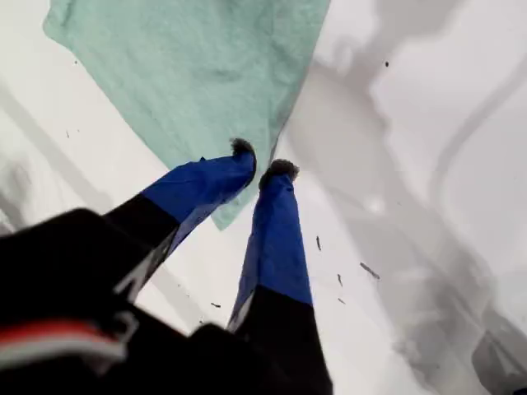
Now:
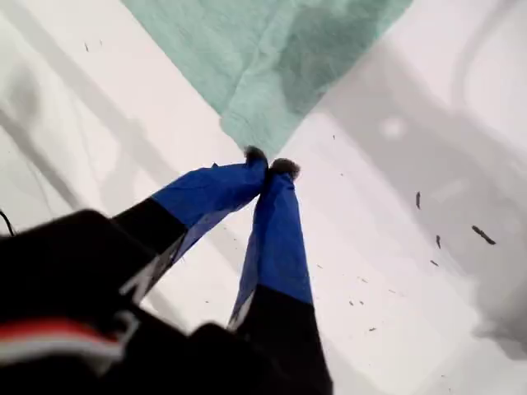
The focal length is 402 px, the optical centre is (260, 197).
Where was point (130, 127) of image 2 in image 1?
[103, 200]
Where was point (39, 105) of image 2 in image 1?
[30, 186]
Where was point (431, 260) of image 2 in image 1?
[343, 295]
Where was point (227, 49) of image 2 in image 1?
[175, 133]
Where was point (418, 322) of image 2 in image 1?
[343, 356]
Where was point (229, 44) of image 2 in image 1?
[176, 128]
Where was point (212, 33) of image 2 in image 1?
[163, 121]
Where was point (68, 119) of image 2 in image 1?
[54, 197]
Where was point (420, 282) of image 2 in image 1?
[338, 317]
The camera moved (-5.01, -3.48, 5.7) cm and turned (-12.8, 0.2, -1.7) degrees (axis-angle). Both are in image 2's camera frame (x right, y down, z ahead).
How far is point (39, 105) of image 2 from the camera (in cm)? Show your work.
Same point in image 1: (30, 186)
Lens distortion: small
Without the rotation = (30, 186) rotated by (12.8, -0.2, 1.7) degrees = (22, 87)
Disparity in y = 87 − 105 = -18 px
Pixels from centre = 87 − 197 = -110 px
Depth = (focal length × move down − pixels from centre × move ahead) / disparity = (402 × (-3.48) − (-110) × 5.7) / (-18) = (-1398.96 − (-627)) / (-18) = -771.96 / (-18) = 42.9 cm
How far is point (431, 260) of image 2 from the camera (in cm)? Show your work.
Same point in image 1: (343, 295)
Lens distortion: small
Without the rotation = (343, 295) rotated by (12.8, -0.2, 1.7) degrees = (338, 206)
Disparity in x = 338 − 431 = -93 px
Pixels from centre = 338 − 260 = 78 px
Depth = (focal length × move right − pixels from centre × move ahead) / disparity = (402 × (-5.01) − 78 × 5.7) / (-93) = (-2014.02 − 444.6) / (-93) = -2458.62 / (-93) = 26.4 cm
